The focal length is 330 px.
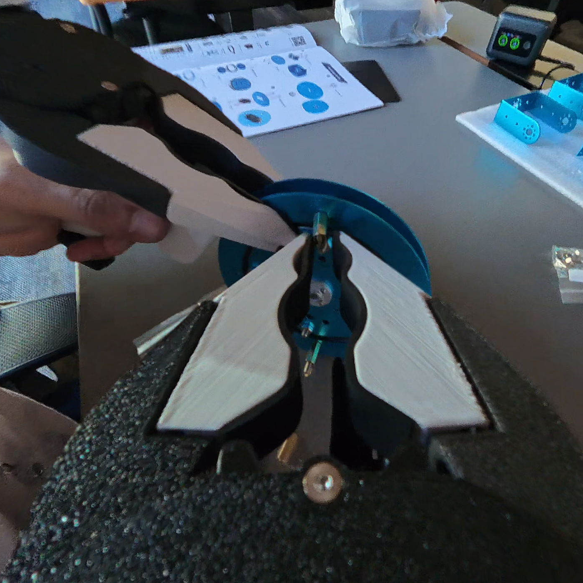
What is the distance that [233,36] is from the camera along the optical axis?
0.545 metres

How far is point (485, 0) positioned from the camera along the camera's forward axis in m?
2.767

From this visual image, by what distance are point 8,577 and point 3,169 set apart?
171 millimetres

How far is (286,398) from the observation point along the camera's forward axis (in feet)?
0.234

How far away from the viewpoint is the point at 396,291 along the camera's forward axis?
95mm

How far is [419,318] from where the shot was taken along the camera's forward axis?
8.6 cm

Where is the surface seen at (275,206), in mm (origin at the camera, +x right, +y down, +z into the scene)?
(-6, -40, 158)

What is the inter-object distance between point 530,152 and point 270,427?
0.418 m

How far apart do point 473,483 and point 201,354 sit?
0.060m

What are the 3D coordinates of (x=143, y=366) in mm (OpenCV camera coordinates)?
(-33, 17, 81)

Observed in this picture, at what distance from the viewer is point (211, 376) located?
0.077 meters

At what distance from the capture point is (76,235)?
0.677 feet

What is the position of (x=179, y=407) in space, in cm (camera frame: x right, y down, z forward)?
(-2.2, 2.3, 7.1)

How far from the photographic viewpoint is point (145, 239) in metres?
0.177

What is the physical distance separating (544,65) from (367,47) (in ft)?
0.923

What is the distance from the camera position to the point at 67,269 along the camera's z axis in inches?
51.48
